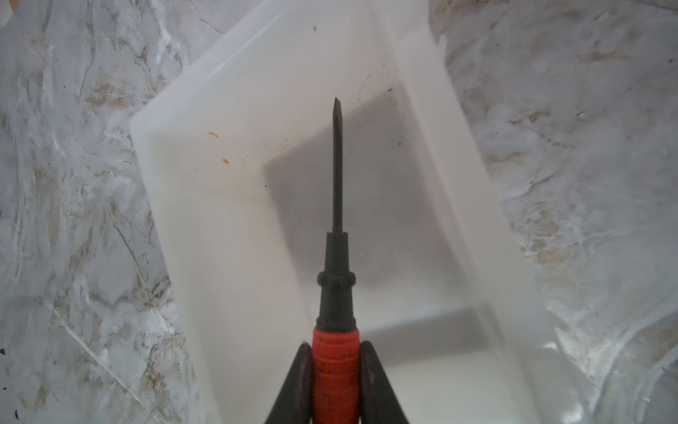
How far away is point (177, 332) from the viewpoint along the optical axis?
0.705ft

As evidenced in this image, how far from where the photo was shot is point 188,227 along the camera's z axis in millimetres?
107

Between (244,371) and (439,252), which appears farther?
(439,252)

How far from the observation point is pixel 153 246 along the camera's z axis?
222 mm

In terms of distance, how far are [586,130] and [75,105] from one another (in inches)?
17.13

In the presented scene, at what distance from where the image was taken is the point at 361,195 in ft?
0.482

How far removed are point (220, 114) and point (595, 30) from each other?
0.568 ft

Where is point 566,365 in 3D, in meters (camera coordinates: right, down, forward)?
(0.112, 0.065, 0.115)

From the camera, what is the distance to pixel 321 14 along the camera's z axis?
8.0 centimetres

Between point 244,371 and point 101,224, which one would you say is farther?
point 101,224

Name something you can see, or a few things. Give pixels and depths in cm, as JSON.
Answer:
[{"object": "bin", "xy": [205, 220], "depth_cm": 11.6}, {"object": "screwdriver", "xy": [335, 290], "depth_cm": 8.6}]

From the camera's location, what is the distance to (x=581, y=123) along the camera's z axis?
0.110m

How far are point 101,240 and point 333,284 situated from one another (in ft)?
0.978

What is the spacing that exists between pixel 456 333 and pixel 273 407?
0.106 meters

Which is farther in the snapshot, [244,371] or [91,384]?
[91,384]

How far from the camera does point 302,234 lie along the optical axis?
163 millimetres

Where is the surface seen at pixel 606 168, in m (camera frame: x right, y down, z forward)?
(0.123, -0.023, 0.108)

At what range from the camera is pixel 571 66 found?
111 mm
